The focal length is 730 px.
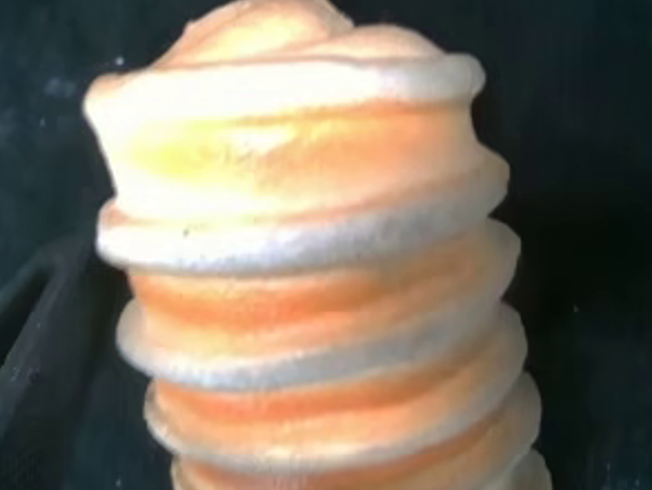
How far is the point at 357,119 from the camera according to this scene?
83 mm

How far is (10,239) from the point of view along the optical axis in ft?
0.392

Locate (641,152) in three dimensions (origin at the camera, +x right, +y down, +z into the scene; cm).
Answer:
(5.4, -1.6, 12.4)

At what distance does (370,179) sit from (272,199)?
1.1 cm

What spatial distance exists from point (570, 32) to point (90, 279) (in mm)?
84

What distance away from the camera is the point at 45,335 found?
0.313 feet

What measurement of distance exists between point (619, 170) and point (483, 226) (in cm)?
4.3

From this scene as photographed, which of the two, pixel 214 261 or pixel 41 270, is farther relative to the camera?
pixel 41 270

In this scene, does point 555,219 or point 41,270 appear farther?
point 555,219

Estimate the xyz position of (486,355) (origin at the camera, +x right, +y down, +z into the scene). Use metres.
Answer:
(0.021, 0.015, 0.094)

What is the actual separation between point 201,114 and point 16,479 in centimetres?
4.9

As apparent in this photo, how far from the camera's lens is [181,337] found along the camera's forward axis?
88 millimetres

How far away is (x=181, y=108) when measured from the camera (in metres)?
0.083

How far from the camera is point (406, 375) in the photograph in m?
0.087

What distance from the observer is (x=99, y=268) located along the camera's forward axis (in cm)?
11.4

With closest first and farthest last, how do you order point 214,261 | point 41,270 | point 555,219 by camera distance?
point 214,261 → point 41,270 → point 555,219

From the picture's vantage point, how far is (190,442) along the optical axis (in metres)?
0.092

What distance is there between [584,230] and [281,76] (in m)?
0.071

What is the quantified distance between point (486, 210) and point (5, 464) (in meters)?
0.066

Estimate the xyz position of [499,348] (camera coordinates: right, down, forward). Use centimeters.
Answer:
(2.3, 1.4, 9.6)

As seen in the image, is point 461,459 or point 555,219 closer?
point 461,459

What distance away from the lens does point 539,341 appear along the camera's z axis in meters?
0.136

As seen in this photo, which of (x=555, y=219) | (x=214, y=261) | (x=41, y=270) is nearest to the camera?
(x=214, y=261)
